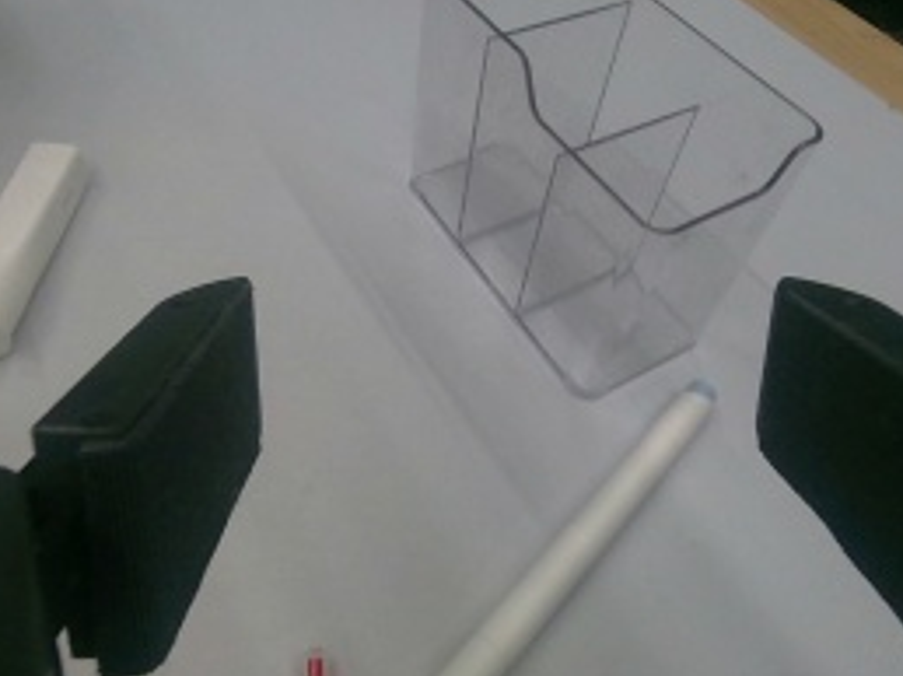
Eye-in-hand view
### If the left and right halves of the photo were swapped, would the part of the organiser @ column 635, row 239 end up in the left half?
yes

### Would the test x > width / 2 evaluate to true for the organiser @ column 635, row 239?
yes

